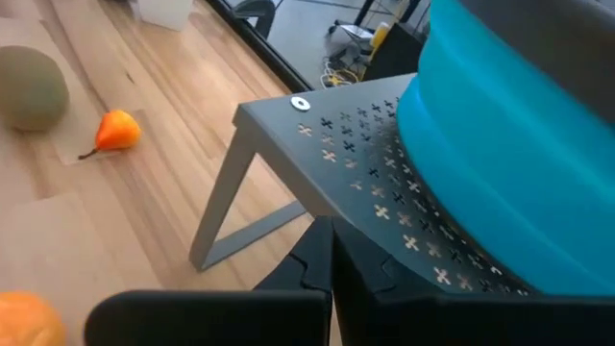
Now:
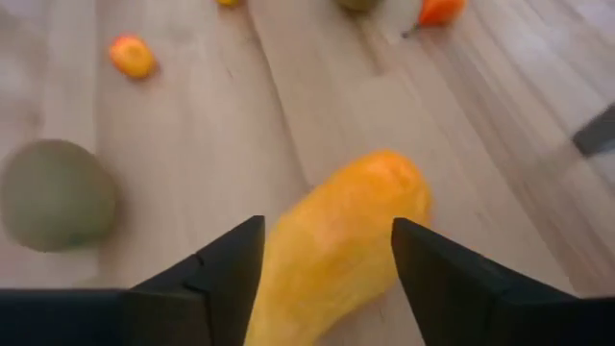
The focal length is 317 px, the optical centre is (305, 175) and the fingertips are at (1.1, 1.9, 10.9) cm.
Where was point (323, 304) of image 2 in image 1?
out of view
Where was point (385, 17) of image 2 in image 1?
[64, 137]
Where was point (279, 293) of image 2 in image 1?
out of view
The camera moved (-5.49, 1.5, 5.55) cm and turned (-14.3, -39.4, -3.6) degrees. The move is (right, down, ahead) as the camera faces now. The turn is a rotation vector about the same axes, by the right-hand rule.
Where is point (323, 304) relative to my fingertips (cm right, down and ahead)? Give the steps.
In image 1: out of view, so can't triangulate
Depth by eye ≈ 12.9 cm
Right of the camera = (x − centre x) × depth / focal length = (323 − 305) × 12.9 / 317 = 0.7 cm
Down from the camera = (y − centre y) × depth / focal length = (304 − 175) × 12.9 / 317 = 5.2 cm
From the fingertips = (right, down, depth) − fingertips = (0.7, 5.2, 12.9) − (1.1, 1.9, 10.9) = (-0.4, 3.3, 2.0) cm
Between the fingers? no
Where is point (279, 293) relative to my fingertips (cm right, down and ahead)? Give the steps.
In image 1: out of view, so can't triangulate
Depth by eye ≈ 13.1 cm
Right of the camera = (x − centre x) × depth / focal length = (279 − 305) × 13.1 / 317 = -1.1 cm
Down from the camera = (y − centre y) × depth / focal length = (293 − 175) × 13.1 / 317 = 4.9 cm
From the fingertips = (right, down, depth) − fingertips = (-1.1, 4.9, 13.1) − (1.1, 1.9, 10.9) = (-2.2, 3.0, 2.2) cm
Between the fingers? no
